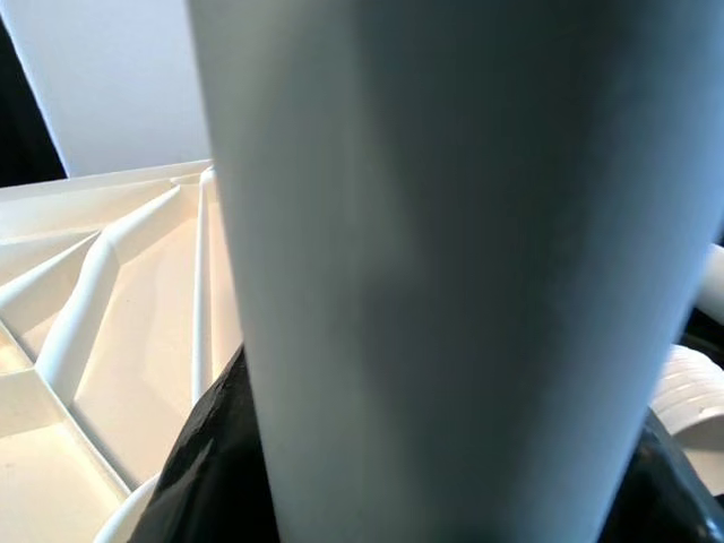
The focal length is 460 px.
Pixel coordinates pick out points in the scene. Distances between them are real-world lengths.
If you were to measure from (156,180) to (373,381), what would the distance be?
0.421 m

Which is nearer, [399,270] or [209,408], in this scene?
[399,270]

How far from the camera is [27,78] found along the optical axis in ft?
1.739

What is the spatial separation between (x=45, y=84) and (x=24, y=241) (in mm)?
323

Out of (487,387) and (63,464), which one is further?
(63,464)

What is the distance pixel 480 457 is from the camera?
0.051m

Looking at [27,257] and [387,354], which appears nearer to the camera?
[387,354]

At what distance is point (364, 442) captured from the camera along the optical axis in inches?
2.03

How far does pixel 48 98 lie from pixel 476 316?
0.663 meters

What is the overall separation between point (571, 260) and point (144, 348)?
8.19 inches

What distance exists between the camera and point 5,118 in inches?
21.52

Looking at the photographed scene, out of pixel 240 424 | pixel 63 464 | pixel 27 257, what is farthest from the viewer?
pixel 27 257

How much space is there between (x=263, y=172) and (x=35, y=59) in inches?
24.24

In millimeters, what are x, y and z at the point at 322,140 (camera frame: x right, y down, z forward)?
(-3, -10, 39)

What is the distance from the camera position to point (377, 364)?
1.86 inches

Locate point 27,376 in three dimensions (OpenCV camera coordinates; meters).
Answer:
(-0.137, 0.047, 0.184)

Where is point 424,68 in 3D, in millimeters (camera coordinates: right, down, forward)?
(5, -15, 35)

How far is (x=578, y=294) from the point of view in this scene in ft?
0.146

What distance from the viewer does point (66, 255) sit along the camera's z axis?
0.924 ft

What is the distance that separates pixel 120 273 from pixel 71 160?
39.6 cm

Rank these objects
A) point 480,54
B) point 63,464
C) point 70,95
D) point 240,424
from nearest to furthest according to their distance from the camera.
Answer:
point 480,54 → point 240,424 → point 63,464 → point 70,95

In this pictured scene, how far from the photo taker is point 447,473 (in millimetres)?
52

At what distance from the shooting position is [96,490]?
14.0 cm
